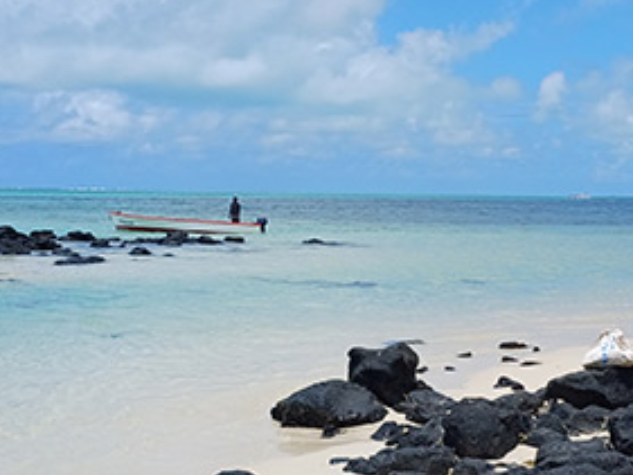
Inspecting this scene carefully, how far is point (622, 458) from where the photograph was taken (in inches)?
263

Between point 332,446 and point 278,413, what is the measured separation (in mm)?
1152

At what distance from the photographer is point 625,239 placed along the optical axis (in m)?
49.7

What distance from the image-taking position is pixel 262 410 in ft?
34.4

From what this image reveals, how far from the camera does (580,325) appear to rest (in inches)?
688

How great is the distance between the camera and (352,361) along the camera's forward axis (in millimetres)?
10838

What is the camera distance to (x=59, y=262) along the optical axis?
33.8 meters

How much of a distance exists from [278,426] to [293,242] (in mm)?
36979

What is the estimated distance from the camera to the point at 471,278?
1087 inches

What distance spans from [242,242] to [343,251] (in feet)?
26.6

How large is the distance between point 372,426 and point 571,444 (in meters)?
2.67

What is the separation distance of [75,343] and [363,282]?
12.0m

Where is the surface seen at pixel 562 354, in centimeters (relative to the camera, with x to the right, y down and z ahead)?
(359, 171, 1383)

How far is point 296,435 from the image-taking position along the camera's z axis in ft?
30.9

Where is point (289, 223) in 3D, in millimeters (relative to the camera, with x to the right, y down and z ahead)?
(-1746, -891, 68567)

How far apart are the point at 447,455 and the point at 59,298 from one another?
55.1 ft

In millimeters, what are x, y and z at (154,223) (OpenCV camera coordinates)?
(-9187, -713, 57596)

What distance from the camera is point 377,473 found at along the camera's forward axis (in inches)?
293
